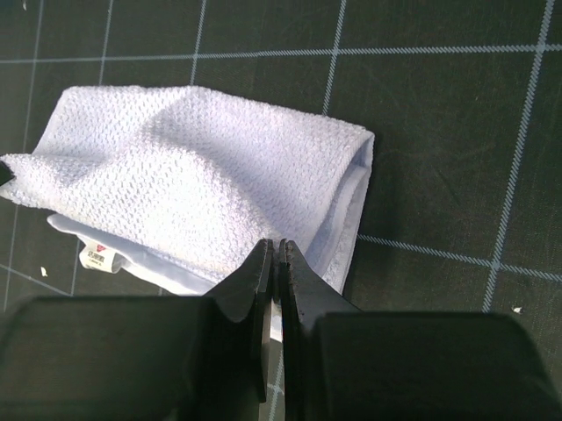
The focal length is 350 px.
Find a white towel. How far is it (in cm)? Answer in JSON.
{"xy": [194, 184], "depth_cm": 18.3}
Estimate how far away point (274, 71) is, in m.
0.23
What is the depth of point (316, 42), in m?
0.21
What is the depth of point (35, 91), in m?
0.34
